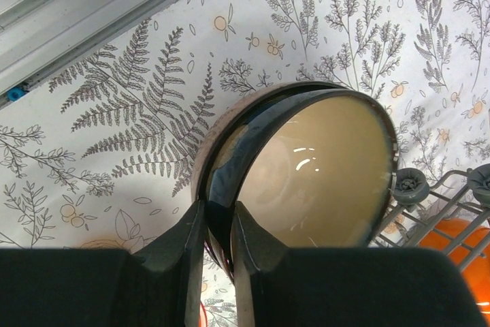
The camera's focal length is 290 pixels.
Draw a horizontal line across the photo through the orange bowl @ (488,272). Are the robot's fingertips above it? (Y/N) Y.
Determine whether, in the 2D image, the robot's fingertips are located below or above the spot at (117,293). In the 2D image, the robot's fingertips are above the spot at (117,293).
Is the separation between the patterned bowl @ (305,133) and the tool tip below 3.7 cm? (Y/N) N.
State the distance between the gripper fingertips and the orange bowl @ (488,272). Something like 29.3 cm.
